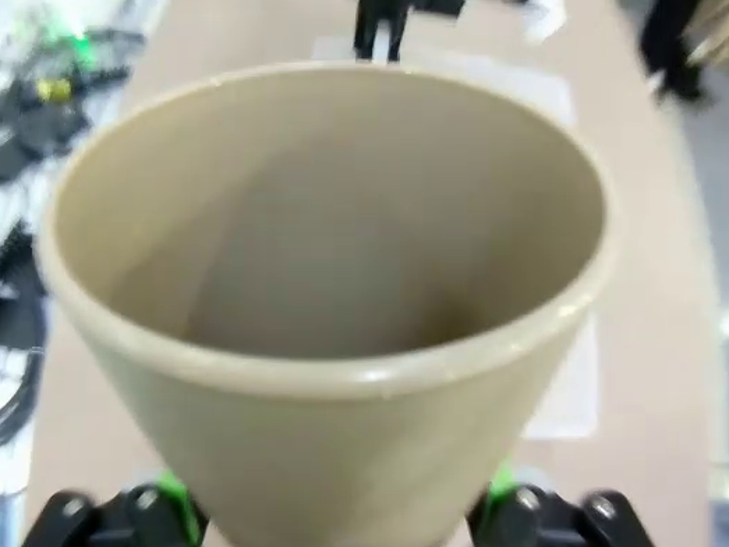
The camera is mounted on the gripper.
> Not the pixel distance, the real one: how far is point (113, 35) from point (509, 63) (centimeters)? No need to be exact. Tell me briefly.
53 cm
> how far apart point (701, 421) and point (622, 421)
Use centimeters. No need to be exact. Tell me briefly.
10 cm
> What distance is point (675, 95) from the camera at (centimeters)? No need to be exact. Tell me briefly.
I'd estimate 187 cm.
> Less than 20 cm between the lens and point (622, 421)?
no
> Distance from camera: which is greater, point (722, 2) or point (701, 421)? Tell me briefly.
Point (722, 2) lies farther out.
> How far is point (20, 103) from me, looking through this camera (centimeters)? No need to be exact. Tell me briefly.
I'd say 52 cm.
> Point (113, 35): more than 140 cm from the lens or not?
no
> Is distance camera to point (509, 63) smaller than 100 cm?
yes
